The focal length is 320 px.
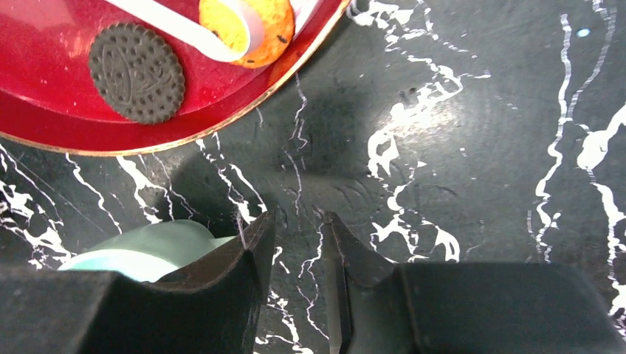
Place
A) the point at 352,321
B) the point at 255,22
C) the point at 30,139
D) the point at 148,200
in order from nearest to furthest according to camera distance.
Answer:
1. the point at 352,321
2. the point at 255,22
3. the point at 30,139
4. the point at 148,200

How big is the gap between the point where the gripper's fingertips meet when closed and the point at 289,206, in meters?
0.05

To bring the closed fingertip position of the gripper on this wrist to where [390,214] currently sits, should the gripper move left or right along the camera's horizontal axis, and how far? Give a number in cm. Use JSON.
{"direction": "right", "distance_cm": 5.4}

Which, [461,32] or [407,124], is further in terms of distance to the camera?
[407,124]

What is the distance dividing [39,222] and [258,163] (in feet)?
0.56

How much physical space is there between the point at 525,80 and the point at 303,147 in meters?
0.11

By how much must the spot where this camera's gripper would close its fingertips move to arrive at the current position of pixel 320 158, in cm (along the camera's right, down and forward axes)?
(1.1, -3.0, 3.1)

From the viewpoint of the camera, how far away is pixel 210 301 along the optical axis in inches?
2.47

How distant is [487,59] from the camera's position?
149 mm

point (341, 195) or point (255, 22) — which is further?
point (341, 195)

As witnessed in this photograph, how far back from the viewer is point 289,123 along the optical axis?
173 mm

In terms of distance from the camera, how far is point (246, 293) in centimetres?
9.7

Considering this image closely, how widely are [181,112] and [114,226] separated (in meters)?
0.11

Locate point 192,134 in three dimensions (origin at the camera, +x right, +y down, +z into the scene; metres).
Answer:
(-0.058, -0.022, 0.153)

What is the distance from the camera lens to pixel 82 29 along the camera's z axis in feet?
0.52

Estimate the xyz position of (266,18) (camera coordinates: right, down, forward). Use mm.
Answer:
(-21, -71, 140)

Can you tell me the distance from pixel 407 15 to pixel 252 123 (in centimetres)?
9.4

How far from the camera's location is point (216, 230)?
0.21 meters

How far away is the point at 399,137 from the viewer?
0.559 ft

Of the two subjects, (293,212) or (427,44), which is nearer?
(427,44)

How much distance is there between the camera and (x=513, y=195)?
0.583 ft

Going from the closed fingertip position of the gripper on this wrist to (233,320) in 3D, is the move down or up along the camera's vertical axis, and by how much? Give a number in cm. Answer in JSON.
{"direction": "down", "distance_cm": 1.8}

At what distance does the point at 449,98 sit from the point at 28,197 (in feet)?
0.90

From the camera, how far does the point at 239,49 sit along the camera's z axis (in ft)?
0.48

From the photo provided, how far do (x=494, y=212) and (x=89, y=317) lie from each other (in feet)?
0.65

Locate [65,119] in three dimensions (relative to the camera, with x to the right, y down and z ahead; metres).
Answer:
(-0.139, -0.034, 0.177)

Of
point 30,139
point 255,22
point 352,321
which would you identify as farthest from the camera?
point 30,139
